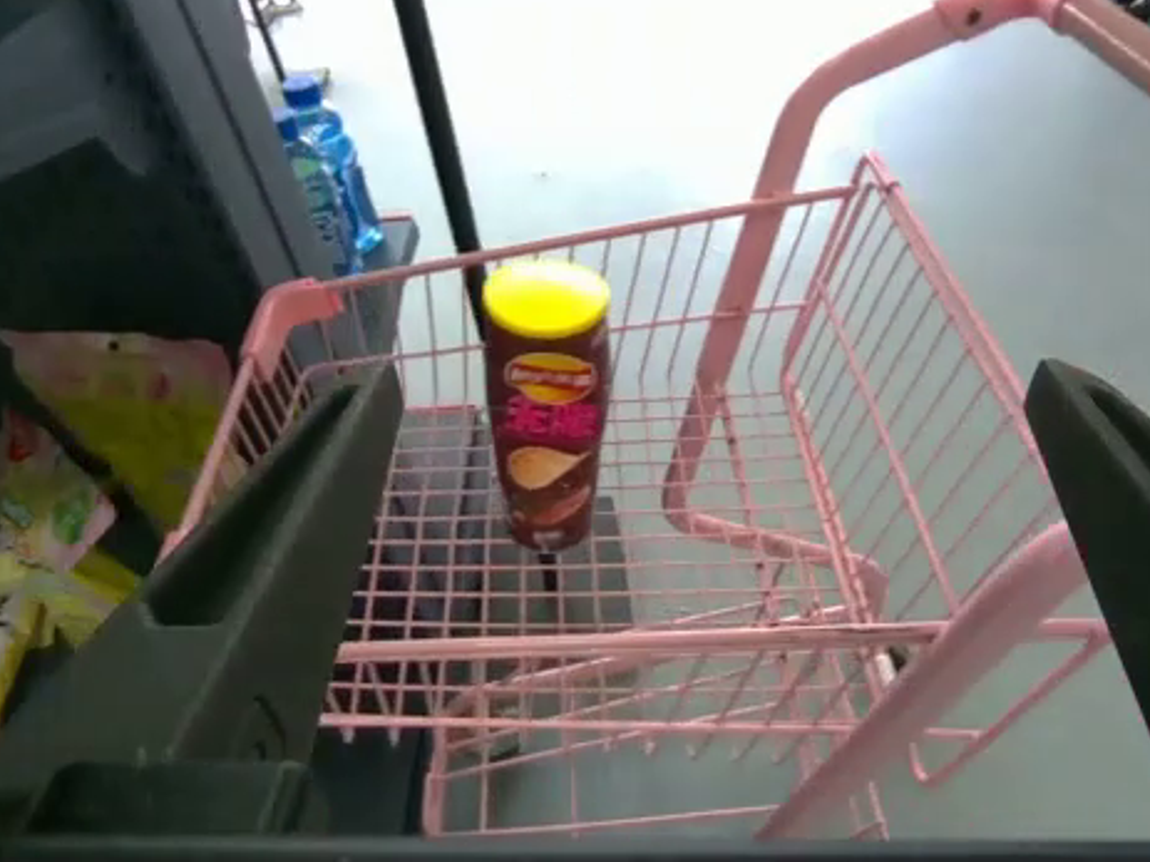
To grasp the yellow lid, the gripper must open about 6.4 centimetres.
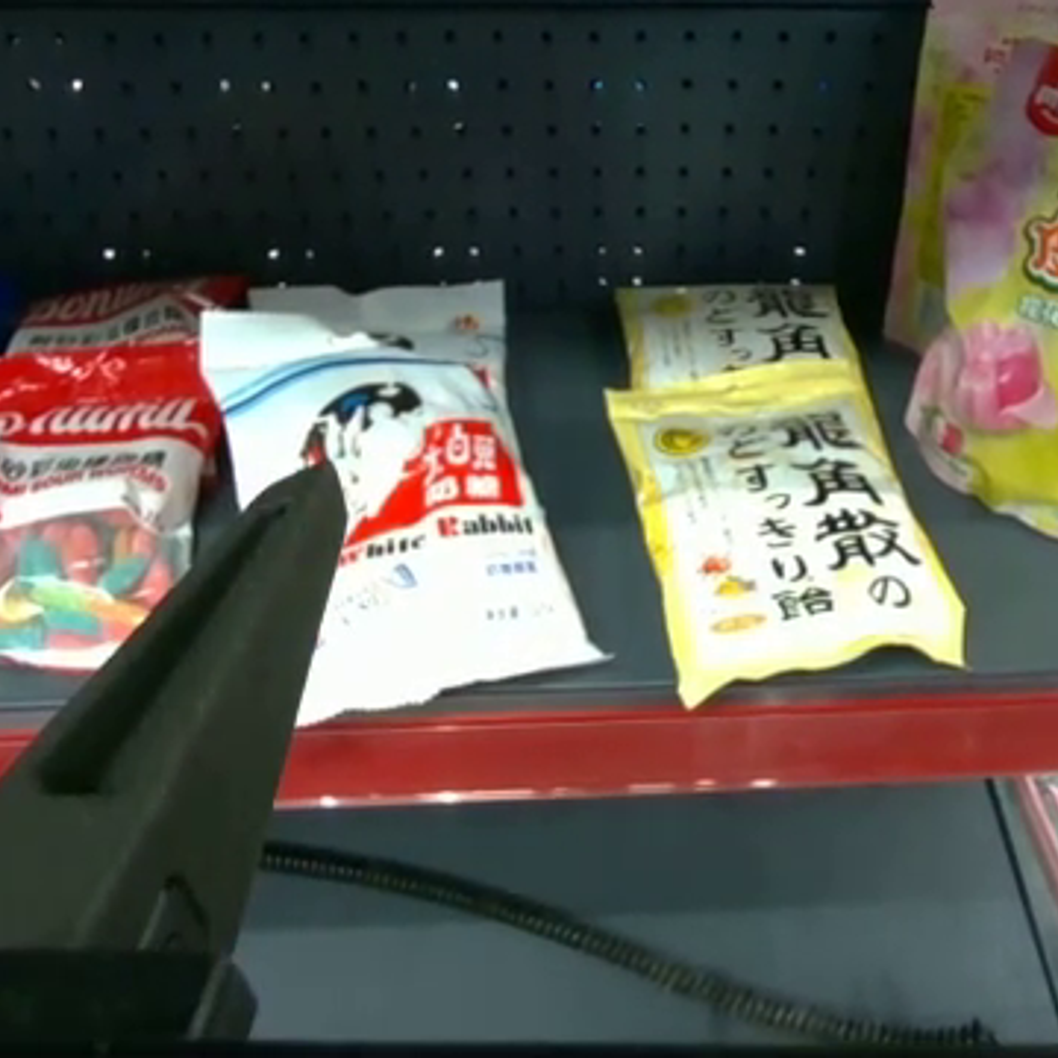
To grasp the yellow bag located at (797, 559), the gripper must open about 11.2 centimetres.
